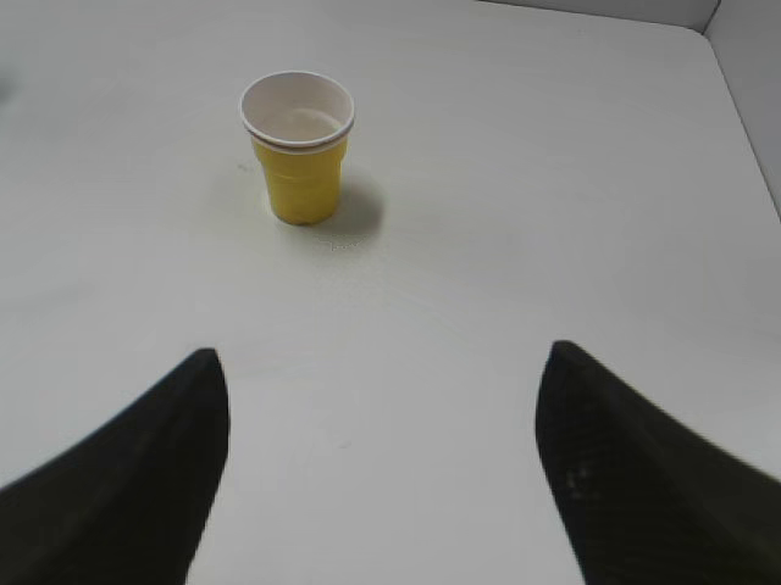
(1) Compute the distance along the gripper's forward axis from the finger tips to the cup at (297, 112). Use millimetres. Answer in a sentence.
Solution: Ignoring sideways offset, the cup at (297, 112) is ahead of the fingertips along the gripper's axis by 307 mm.
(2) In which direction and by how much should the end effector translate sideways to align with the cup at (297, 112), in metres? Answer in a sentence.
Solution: Centering the tool tip on the cup at (297, 112) calls for a sideways translation of 0.054 m to the left.
